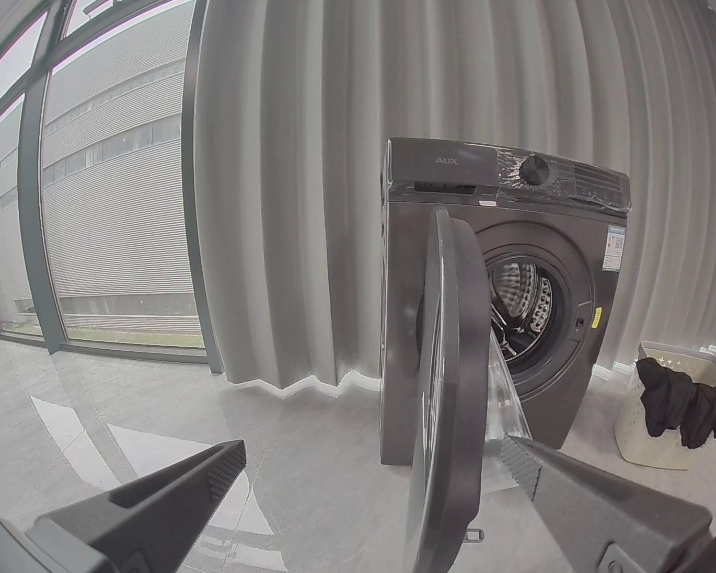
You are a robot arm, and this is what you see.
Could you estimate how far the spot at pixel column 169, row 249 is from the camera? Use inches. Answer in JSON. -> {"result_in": 46.8}
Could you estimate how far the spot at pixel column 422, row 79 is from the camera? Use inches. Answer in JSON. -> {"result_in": 31.5}
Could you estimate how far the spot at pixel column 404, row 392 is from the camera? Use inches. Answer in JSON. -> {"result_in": 24.0}
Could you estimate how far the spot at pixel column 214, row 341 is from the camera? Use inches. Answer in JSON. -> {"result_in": 43.6}
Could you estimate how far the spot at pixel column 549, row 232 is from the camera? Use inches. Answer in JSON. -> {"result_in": 19.5}
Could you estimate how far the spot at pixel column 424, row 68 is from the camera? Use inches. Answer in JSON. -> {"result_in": 31.0}
